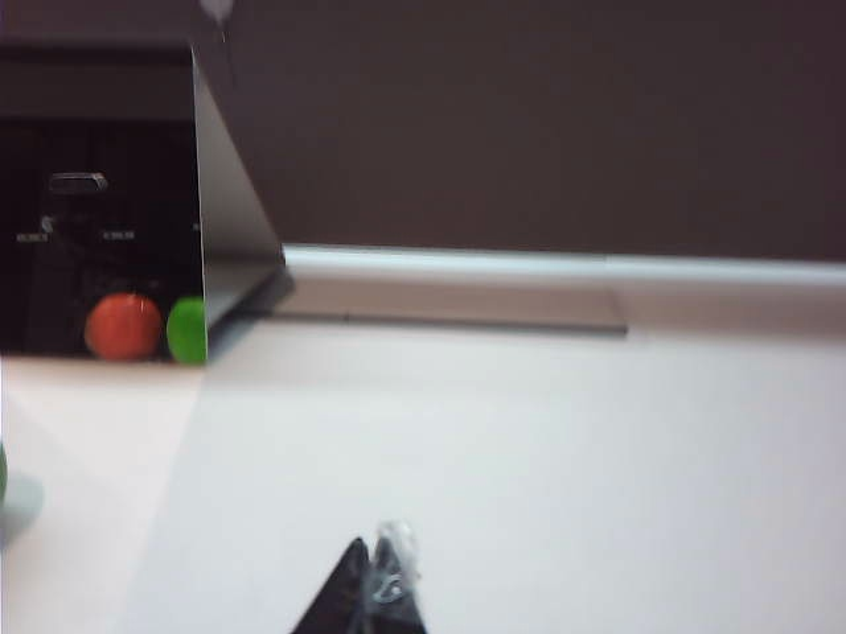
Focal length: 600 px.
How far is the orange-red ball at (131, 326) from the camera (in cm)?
46.4
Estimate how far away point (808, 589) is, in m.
0.297
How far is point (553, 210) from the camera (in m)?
0.611
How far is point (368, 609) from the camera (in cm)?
8.3
